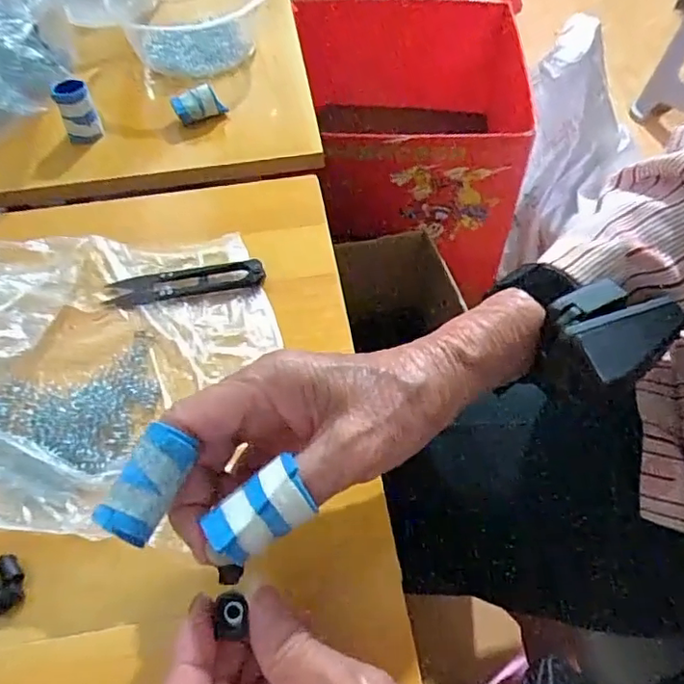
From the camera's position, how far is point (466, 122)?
3.575 feet

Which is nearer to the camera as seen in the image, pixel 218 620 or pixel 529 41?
pixel 218 620

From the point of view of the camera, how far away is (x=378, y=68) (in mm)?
1026

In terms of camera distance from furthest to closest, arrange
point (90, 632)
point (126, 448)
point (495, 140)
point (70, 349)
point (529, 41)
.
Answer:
point (529, 41) → point (495, 140) → point (70, 349) → point (126, 448) → point (90, 632)

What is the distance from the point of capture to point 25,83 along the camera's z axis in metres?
0.48

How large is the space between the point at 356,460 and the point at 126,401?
0.17 meters

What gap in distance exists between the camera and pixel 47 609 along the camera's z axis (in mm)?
265

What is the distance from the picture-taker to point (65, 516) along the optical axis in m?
0.26

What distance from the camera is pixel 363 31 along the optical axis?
37.86 inches

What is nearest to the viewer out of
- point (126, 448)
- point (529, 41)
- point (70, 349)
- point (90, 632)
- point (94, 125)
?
point (90, 632)

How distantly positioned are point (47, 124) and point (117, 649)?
0.43 meters

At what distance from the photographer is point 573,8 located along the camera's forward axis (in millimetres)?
1710

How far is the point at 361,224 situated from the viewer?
806mm

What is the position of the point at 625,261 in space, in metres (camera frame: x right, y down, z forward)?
(0.129, -0.037, 0.261)

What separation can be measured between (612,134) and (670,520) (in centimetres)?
78.2

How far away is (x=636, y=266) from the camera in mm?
262

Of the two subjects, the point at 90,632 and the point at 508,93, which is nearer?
the point at 90,632

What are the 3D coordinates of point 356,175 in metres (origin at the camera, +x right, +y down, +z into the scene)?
(0.019, -0.215, 0.742)

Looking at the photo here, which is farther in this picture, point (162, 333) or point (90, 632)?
point (162, 333)

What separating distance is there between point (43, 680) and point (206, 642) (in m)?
0.10

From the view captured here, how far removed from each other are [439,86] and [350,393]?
95.7 centimetres

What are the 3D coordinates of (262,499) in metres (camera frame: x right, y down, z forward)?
(-0.028, 0.056, 0.205)

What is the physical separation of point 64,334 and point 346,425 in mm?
224
